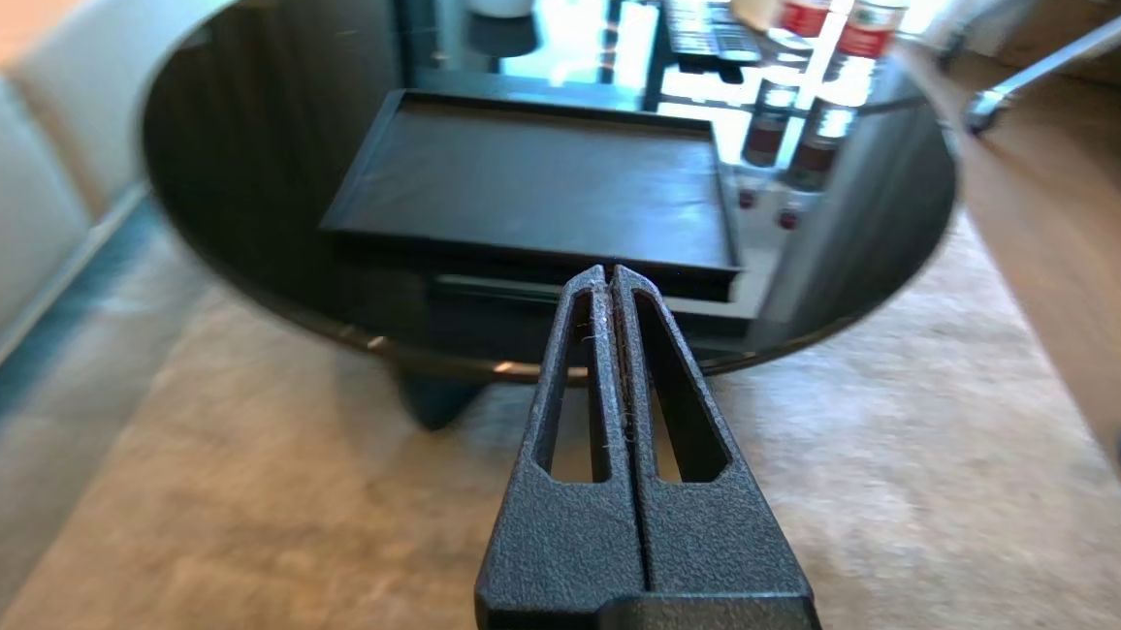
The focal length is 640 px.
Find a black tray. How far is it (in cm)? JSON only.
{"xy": [512, 190], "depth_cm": 60.0}
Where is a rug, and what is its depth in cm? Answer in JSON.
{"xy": [279, 522], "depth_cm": 83.1}
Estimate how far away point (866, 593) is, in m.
0.805
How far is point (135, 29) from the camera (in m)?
1.020
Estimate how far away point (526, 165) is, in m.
0.628
